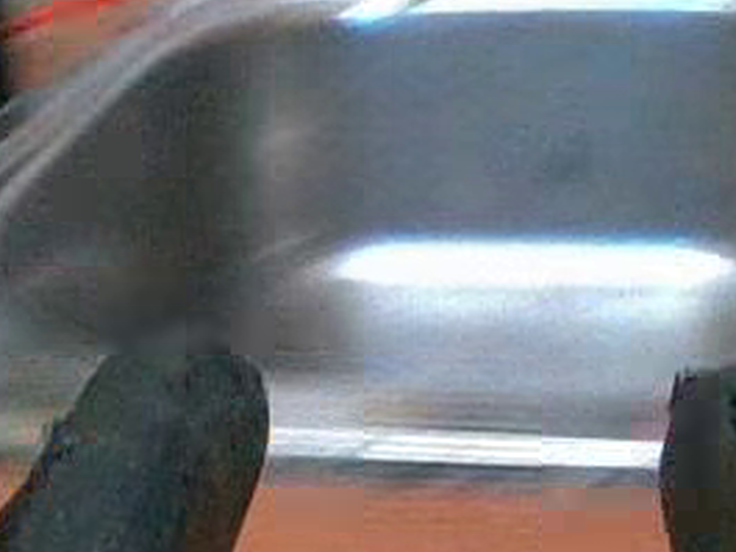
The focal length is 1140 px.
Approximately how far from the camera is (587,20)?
1.944 feet

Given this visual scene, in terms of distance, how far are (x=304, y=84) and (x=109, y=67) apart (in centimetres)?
13.1

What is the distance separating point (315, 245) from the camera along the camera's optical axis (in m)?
0.623

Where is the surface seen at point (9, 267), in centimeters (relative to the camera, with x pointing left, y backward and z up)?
(10.0, -31.5, 0.2)

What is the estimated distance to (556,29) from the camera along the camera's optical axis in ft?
1.957

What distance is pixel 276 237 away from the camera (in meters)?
0.603

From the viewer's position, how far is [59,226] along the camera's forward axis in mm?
366

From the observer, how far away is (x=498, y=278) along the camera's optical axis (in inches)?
25.00

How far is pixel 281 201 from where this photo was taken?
1.971 feet

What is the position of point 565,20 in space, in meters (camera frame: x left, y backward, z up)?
(-0.103, -0.594, 0.133)

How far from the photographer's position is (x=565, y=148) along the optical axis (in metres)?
0.620

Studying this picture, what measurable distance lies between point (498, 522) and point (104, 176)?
0.893 feet

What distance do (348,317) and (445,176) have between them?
9.8cm

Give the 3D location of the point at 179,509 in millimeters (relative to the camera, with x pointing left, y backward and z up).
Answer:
(12, -72, -15)

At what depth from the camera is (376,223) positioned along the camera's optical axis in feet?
2.086

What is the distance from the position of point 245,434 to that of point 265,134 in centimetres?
49.0
